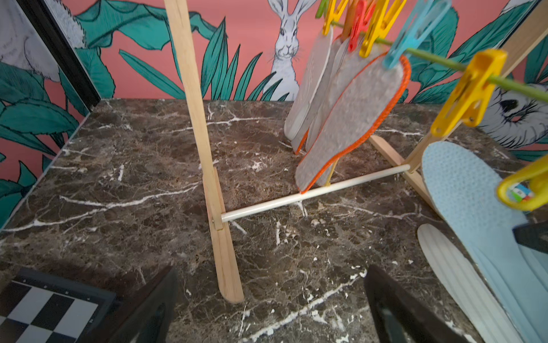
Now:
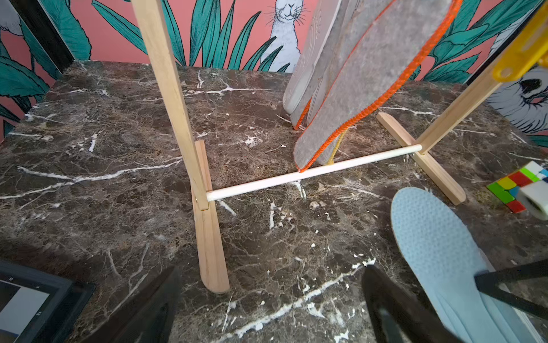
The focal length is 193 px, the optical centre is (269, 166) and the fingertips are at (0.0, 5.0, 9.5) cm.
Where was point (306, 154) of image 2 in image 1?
[306, 178]
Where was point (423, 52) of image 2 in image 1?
[387, 108]
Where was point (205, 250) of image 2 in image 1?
[221, 265]
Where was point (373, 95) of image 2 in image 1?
[355, 136]
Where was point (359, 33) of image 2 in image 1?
[343, 85]
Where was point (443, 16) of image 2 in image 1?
[398, 85]
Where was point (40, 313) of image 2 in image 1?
[92, 321]
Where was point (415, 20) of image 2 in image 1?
[381, 85]
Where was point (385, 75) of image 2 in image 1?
[363, 122]
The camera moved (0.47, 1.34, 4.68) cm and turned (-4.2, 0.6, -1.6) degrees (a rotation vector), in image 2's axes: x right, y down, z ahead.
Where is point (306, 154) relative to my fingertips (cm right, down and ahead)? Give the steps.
Same point in image 1: (306, 178)
Lens distortion: small, but non-square pixels can throw off triangulation
Depth by eye ≈ 28.7 cm
Right of the camera ≈ 5.6 cm
Down from the camera ≈ -1.6 cm
Offset = (right, down, depth) - fingertips = (5.6, -1.6, 28.7) - (0.0, 5.0, 9.5) = (5.6, -6.6, 19.2) cm
Is that point where the fingertips would close? no
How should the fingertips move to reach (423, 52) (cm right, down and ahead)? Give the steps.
Same point in image 1: (387, 108)
Lens distortion: small
Corrected for the turn = (387, 108) rotated by (4.2, -0.6, 1.6) degrees = (389, 96)
Parallax in y = 96 - 52 = 44 px
Pixels from centre = 96 - 166 = -70 px
Depth = (focal length × move down - pixels from centre × move ahead) / parallax = (193 × 1.34 - (-70) × 4.68) / 44 = (258.62 - (-327.6)) / 44 = 586.22 / 44 = 13.3 cm
Right of the camera ≈ 10.7 cm
Down from the camera ≈ -7.4 cm
Offset = (right, down, depth) - fingertips = (10.7, -7.4, 13.3) - (0.0, 5.0, 9.5) = (10.7, -12.4, 3.8) cm
Is that point where the fingertips would close? no
